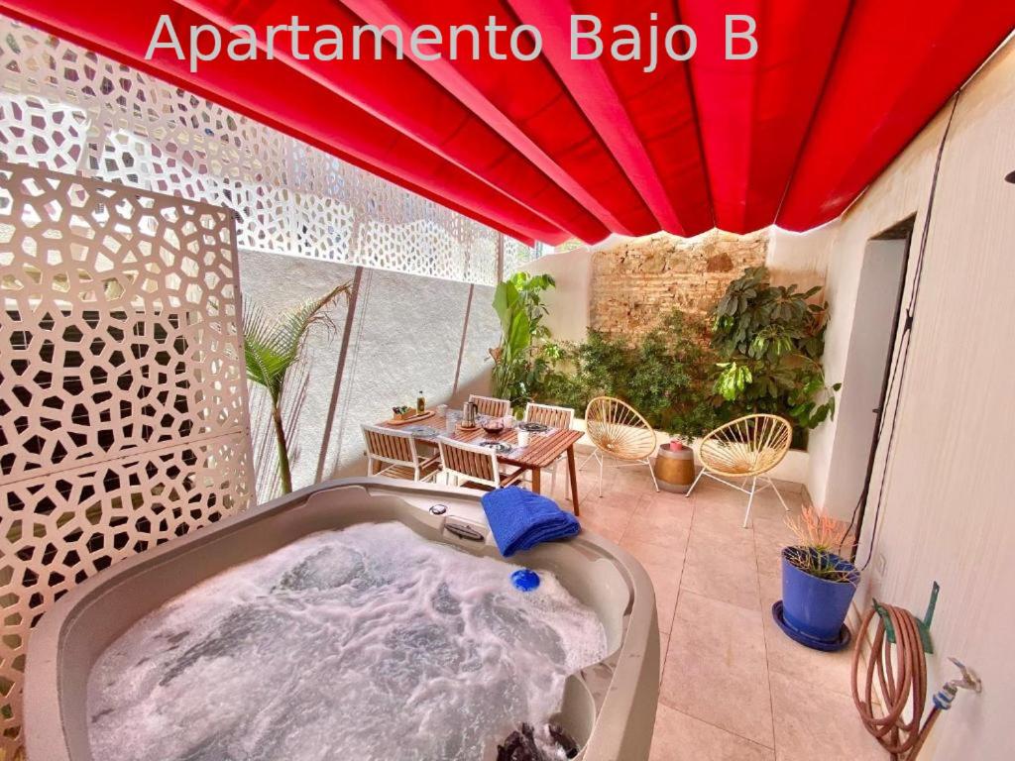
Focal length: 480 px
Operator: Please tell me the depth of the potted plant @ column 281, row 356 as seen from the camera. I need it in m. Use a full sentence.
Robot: The estimated depth of the potted plant @ column 281, row 356 from the camera is 2.69 meters.
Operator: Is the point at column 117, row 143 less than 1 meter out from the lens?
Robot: No
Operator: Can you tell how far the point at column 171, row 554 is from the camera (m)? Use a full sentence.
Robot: The range from the camera to the point at column 171, row 554 is 2.06 meters.
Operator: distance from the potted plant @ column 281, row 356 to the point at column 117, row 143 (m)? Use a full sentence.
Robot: A string stretched from the potted plant @ column 281, row 356 to the point at column 117, row 143 would measure 1.16 meters.
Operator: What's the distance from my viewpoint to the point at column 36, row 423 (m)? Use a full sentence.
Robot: The distance from the camera to the point at column 36, row 423 comes out to 1.75 meters.
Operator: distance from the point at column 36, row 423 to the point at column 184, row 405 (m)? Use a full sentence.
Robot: The distance from the point at column 36, row 423 to the point at column 184, row 405 is 0.49 meters.
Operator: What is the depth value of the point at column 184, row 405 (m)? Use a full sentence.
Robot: In this image, the depth of the point at column 184, row 405 is roughly 2.16 meters.
